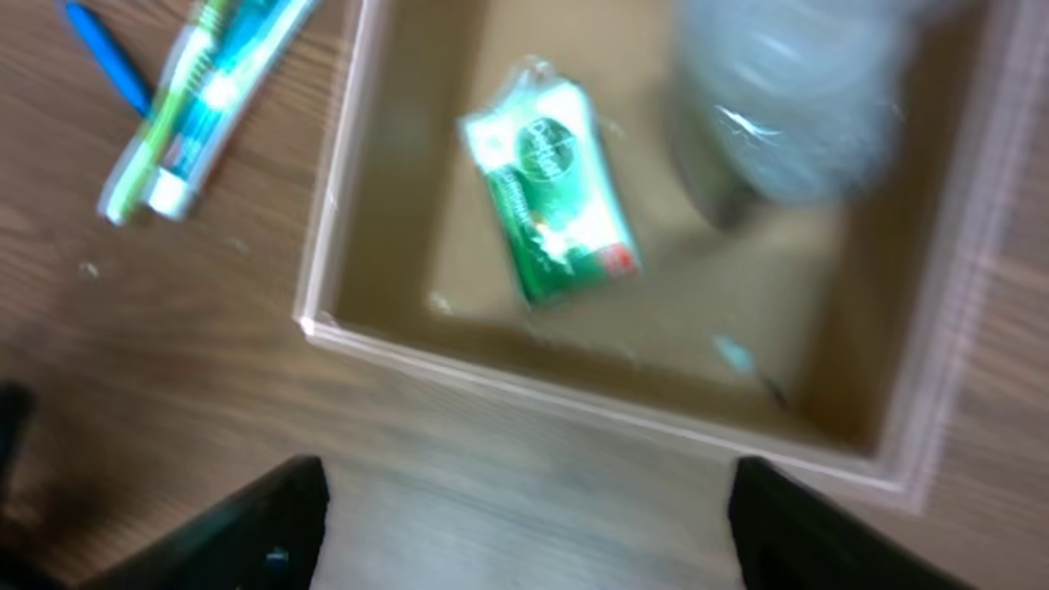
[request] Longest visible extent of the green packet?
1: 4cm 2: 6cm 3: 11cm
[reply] 3
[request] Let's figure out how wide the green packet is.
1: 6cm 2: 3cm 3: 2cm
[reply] 1
